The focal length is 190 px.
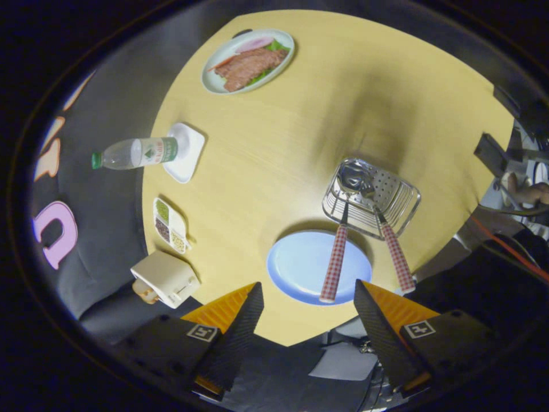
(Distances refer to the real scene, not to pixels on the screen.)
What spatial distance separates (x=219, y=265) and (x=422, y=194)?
48.4 centimetres

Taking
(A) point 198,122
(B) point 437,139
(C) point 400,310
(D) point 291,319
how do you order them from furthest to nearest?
(D) point 291,319
(A) point 198,122
(B) point 437,139
(C) point 400,310

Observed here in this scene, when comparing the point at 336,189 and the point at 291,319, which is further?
the point at 291,319

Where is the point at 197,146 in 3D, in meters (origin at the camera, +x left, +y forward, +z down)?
(0.175, 0.368, -0.147)

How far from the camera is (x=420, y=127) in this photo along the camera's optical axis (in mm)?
201

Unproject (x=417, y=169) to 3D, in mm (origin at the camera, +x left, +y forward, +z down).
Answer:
(-216, 223, -69)

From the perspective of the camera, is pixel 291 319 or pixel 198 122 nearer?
pixel 198 122

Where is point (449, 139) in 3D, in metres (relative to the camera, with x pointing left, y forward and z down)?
(-0.268, 0.181, -0.131)

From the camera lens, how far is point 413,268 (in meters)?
0.261

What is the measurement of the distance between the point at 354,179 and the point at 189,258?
1.656 ft

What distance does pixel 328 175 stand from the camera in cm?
28.5

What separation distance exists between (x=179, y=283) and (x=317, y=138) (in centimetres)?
53.8

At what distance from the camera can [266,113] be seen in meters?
0.294

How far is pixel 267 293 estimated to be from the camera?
1.376 feet

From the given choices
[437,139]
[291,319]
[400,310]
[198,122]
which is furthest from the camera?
[291,319]

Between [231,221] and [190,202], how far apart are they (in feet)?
0.431

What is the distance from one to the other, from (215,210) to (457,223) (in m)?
0.482

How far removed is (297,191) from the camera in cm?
31.3

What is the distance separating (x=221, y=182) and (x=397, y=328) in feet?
1.235

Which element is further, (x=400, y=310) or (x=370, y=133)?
(x=370, y=133)

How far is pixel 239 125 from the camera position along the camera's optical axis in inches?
12.61

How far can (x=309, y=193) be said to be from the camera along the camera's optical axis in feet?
1.002

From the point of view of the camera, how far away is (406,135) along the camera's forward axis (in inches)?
8.50
